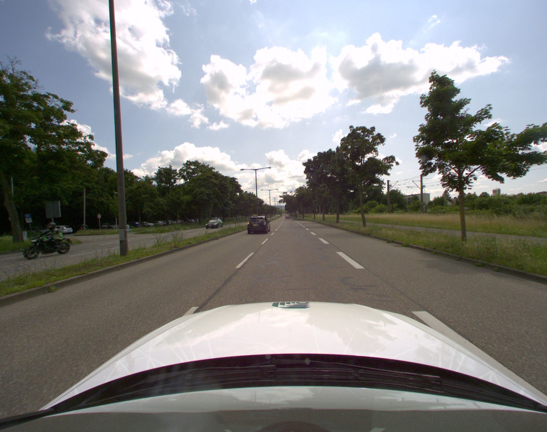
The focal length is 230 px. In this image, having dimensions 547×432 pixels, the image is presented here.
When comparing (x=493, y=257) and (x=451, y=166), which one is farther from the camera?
(x=451, y=166)

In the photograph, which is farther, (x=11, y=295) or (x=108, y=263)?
(x=108, y=263)

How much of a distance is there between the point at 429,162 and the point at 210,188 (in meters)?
41.1

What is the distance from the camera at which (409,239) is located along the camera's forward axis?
36.5 feet

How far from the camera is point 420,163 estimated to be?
10.4 m

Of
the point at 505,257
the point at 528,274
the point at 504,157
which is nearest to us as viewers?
the point at 528,274

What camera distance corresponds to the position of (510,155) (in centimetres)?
706

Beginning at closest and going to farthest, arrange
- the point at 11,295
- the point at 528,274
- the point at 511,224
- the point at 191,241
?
1. the point at 11,295
2. the point at 528,274
3. the point at 191,241
4. the point at 511,224

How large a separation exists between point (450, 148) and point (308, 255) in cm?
756

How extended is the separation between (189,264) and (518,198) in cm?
6316

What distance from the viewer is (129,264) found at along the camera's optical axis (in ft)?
24.5

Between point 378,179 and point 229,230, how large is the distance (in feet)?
46.8

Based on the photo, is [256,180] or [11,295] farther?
[256,180]

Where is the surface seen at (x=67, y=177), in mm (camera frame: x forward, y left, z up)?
(17596, 14893, 2801)

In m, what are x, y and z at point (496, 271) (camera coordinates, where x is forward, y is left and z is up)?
(5.62, -5.88, -1.44)

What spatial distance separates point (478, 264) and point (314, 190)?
38200mm

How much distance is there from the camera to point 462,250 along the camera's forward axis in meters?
7.48

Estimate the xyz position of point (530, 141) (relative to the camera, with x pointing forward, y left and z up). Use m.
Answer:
(6.86, -8.36, 2.40)

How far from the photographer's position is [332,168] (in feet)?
97.0

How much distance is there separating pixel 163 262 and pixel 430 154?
11557 mm

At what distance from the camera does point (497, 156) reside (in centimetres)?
712

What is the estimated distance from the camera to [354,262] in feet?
24.1

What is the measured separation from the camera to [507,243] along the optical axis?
7.08 metres
